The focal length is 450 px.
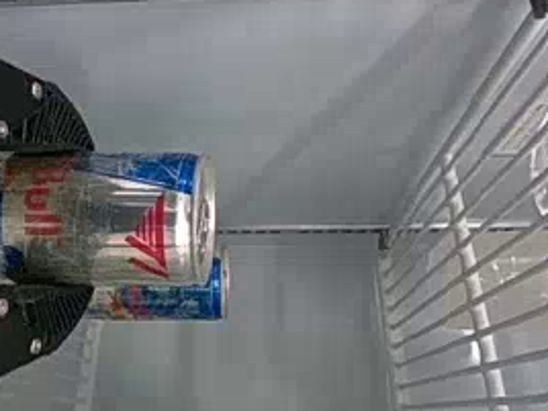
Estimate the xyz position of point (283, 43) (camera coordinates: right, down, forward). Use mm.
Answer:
(4, -82, 227)

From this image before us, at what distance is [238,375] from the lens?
417 millimetres

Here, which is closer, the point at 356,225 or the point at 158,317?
the point at 158,317

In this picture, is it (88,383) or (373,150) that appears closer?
(373,150)

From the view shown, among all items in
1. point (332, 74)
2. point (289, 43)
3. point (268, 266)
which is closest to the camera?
point (289, 43)

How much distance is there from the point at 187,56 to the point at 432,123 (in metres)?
0.162

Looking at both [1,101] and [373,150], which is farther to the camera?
[373,150]

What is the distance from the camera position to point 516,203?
0.217 meters

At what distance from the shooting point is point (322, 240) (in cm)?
46.3

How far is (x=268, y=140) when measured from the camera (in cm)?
30.5

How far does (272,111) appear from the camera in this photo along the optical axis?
10.89 inches

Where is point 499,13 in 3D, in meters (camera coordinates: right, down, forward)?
(0.104, -0.089, 0.216)

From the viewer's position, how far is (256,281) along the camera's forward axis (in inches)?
17.74

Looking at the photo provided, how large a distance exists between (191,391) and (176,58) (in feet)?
1.020

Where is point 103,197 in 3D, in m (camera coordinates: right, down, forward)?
(-0.055, -0.003, 0.140)

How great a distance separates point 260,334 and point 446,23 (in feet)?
1.033

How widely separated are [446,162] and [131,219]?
231 millimetres

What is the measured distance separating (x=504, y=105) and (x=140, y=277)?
0.233 metres

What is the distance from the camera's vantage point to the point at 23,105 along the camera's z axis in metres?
0.133

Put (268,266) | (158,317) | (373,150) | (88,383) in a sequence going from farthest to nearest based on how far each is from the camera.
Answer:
(268,266) → (88,383) → (373,150) → (158,317)

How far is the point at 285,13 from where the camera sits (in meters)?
0.209

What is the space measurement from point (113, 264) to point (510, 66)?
8.32 inches

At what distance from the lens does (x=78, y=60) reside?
228mm
